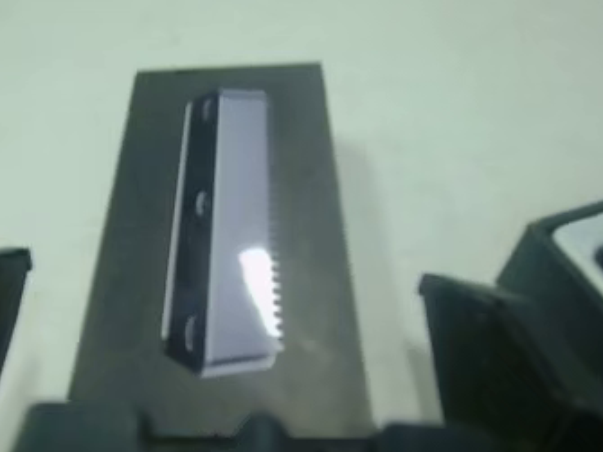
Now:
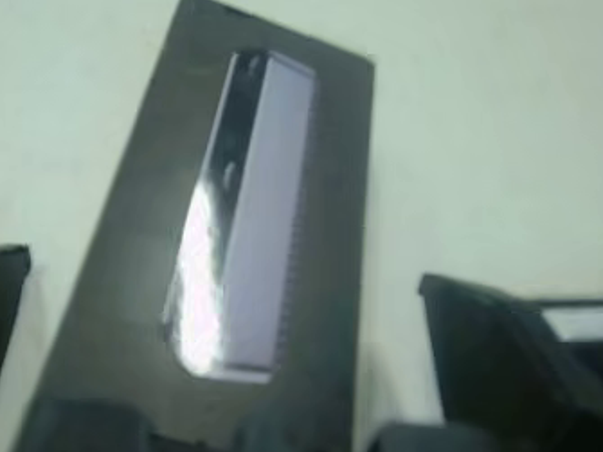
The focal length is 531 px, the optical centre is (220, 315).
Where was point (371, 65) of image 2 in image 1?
[319, 68]
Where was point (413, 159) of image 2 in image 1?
[409, 135]
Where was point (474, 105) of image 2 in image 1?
[462, 67]
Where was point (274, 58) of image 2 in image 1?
[224, 95]
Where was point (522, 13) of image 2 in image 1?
out of view
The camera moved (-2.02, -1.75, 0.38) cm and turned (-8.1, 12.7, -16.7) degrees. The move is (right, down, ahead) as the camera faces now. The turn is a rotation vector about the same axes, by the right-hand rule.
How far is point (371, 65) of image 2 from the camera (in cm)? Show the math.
In image 1: (319, 68)
Lens distortion: small
With the camera's turn undone = (319, 68) rotated by (8.1, -12.7, 16.7) degrees = (285, 5)
Shift in x = 285 - 371 = -86 px
Pixels from centre = 285 - 220 = 65 px
Depth = (focal length * move right - pixels from centre * move ahead) / shift = (531 * (-2.02) - 65 * 0.38) / (-86) = (-1072.62 - 24.7) / (-86) = -1097.32 / (-86) = 12.8 cm
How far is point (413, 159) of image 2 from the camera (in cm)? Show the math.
In image 1: (409, 135)
Lens distortion: small
With the camera's turn undone = (409, 135) rotated by (8.1, -12.7, 16.7) degrees = (345, 108)
Shift in x = 345 - 413 = -68 px
Pixels from centre = 345 - 220 = 125 px
Depth = (focal length * move right - pixels from centre * move ahead) / shift = (531 * (-2.02) - 125 * 0.38) / (-68) = (-1072.62 - 47.5) / (-68) = -1120.12 / (-68) = 16.5 cm
